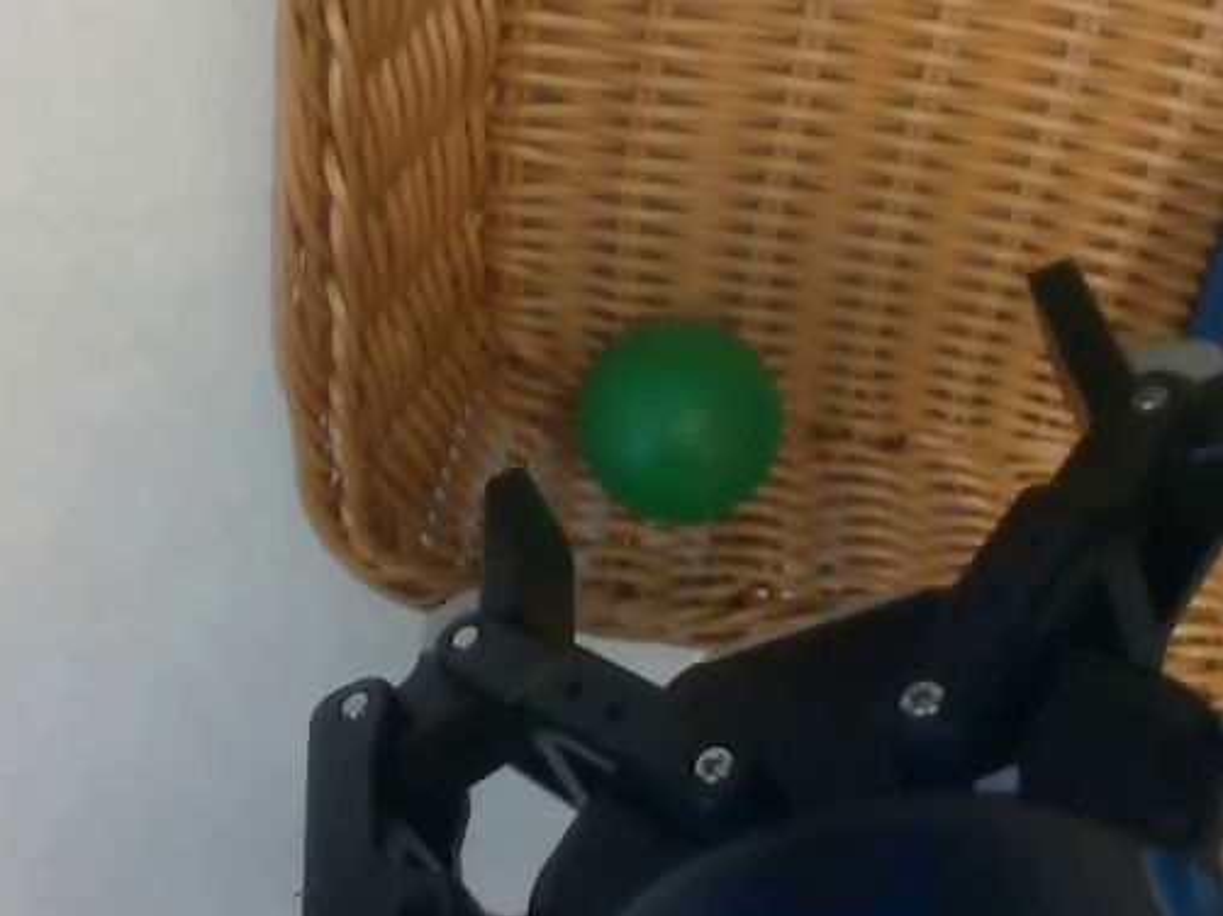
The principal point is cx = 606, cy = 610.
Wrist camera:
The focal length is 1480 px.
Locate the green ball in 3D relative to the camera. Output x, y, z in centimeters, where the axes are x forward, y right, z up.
(30.7, 1.5, 3.9)

